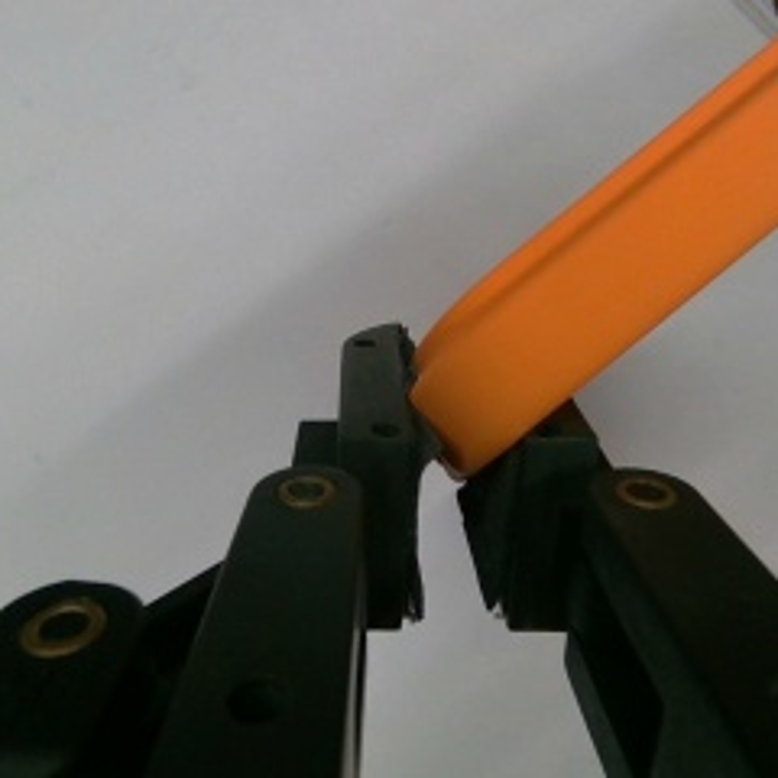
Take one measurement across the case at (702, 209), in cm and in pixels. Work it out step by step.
True span ≈ 1.8 cm
Endpoints: (649, 144), (739, 255)
Apparent span = √((739 − 649)² + (255 − 144)²) = 143 px
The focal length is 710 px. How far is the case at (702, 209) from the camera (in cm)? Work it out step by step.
Distance = focal length × true span / apparent span = 710 × 1.8 / 143 = 8.9 cm
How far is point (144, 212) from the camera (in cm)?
26.5
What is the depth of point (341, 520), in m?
0.07
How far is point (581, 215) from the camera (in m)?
0.09
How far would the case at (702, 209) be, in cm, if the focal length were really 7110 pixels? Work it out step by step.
Distance = focal length × true span / apparent span = 7110 × 1.8 / 143 = 89.5 cm
